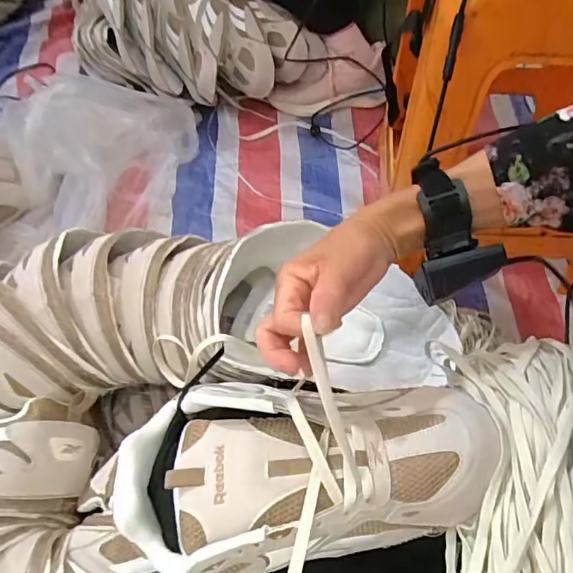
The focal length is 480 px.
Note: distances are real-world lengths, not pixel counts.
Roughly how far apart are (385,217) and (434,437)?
161 millimetres

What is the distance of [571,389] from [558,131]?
0.186 meters

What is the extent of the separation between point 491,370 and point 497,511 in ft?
0.355

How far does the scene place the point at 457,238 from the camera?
35.4 cm

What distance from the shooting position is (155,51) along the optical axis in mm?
919

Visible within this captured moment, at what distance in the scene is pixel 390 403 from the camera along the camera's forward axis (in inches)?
14.80

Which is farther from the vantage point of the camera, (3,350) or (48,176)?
(48,176)

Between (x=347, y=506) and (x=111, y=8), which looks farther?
(x=111, y=8)

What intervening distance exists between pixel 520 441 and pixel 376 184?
2.125 ft

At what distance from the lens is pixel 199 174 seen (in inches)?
37.23

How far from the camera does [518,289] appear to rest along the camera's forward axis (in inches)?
30.48

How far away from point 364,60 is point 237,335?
0.644 metres

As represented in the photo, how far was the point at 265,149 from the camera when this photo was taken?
3.214ft

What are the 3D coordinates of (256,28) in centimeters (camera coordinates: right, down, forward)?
(-4.1, -45.7, 88.8)

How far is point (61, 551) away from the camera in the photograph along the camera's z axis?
42.0cm

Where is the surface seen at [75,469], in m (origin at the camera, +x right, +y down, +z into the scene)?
(-0.187, 0.171, 0.480)

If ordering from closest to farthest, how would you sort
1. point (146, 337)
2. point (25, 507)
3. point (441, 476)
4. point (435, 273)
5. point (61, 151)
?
point (441, 476), point (435, 273), point (25, 507), point (146, 337), point (61, 151)

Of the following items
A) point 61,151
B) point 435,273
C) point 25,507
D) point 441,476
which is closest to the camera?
point 441,476

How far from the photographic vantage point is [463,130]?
533 millimetres

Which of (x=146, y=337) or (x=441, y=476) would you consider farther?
(x=146, y=337)

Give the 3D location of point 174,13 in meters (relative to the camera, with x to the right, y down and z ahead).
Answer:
(-0.179, -0.466, 0.880)

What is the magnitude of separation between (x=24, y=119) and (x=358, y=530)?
816 millimetres

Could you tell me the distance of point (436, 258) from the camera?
352 mm
